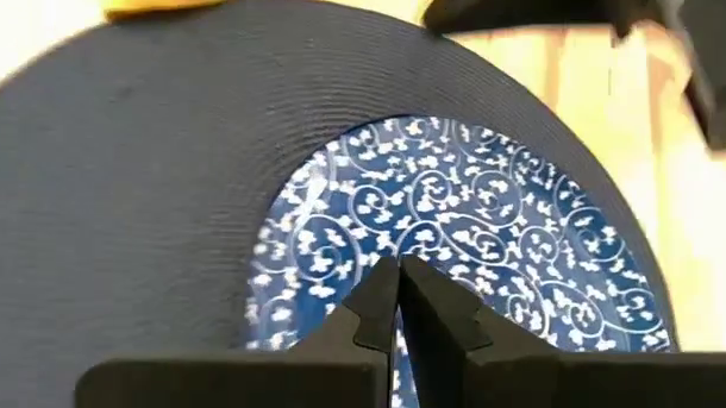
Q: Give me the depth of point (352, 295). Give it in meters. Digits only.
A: 0.078
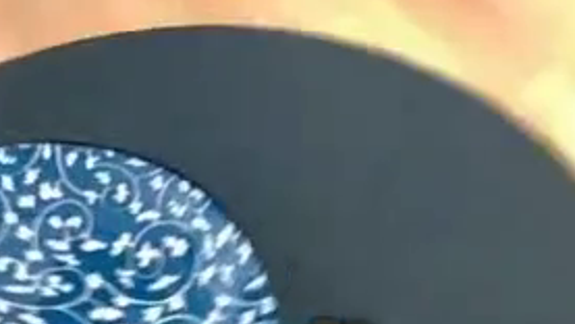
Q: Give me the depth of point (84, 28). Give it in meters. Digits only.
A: 0.387
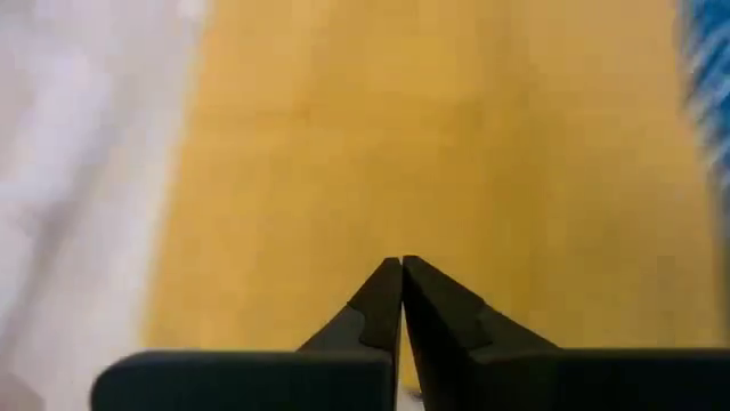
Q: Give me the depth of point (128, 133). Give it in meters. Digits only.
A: 0.209
